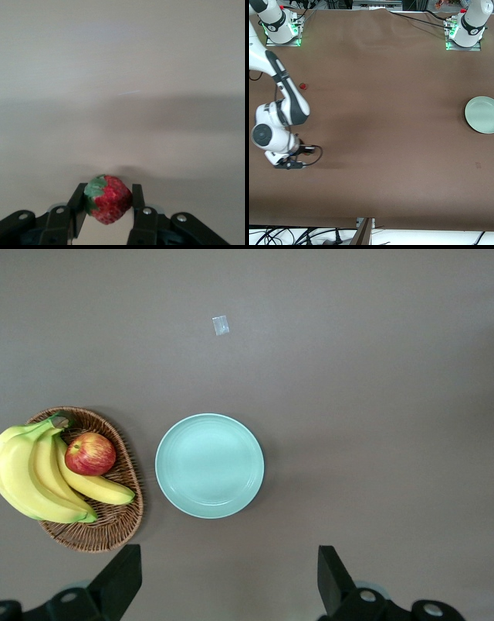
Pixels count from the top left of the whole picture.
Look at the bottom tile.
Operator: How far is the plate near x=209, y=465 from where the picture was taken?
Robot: 56.3 cm
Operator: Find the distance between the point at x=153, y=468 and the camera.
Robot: 56.9 cm
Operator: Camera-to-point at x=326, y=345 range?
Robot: 52.7 cm
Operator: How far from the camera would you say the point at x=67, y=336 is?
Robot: 52.4 cm
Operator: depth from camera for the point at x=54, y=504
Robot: 48.4 cm
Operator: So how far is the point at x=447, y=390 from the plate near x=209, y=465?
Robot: 45.8 cm
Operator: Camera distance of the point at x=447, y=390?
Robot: 54.3 cm
